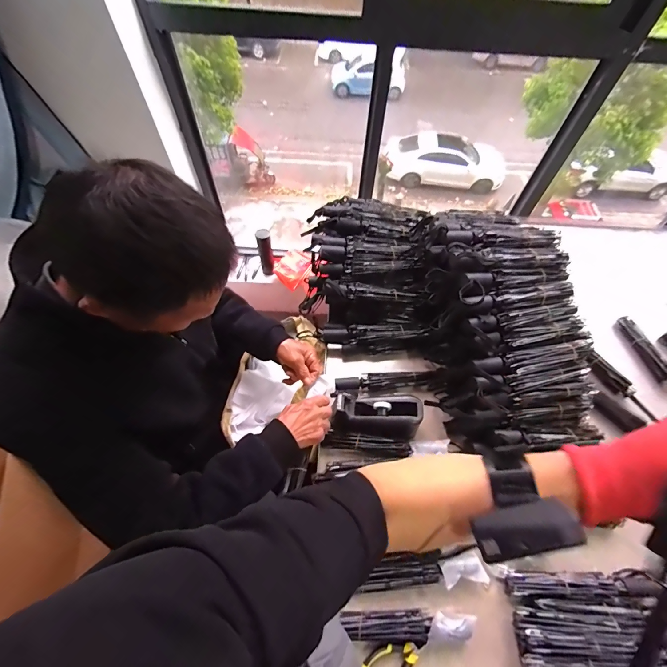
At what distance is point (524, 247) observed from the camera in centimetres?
71.9

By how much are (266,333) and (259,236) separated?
78.6 cm

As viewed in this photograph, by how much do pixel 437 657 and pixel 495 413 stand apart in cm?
44.6

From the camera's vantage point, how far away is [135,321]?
1.310ft

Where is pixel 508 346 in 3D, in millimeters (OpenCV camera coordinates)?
(370, 27, 694)

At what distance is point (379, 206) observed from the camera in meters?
1.017

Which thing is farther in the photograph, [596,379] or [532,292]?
[596,379]

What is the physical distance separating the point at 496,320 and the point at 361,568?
22.01 inches

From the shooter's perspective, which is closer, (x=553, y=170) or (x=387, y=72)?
(x=387, y=72)

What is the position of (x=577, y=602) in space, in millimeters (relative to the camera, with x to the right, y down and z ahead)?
(443, 488, 594)

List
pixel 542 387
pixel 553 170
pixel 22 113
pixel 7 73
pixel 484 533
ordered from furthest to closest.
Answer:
1. pixel 553 170
2. pixel 22 113
3. pixel 7 73
4. pixel 542 387
5. pixel 484 533

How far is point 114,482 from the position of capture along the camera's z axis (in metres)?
0.626

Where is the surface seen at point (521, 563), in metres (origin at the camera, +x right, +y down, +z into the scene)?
(0.372, 0.455, 0.648)

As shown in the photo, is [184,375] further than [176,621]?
Yes

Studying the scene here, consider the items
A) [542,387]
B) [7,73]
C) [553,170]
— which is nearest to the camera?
[542,387]

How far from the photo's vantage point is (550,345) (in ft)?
2.310

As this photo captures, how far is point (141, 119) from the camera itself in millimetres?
1128

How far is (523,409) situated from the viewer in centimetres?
69.0

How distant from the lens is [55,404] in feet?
1.710

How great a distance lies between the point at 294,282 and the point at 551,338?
1041 mm

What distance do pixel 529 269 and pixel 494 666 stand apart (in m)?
0.744

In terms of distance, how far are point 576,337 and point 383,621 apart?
0.686m

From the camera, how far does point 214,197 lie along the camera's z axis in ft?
4.432
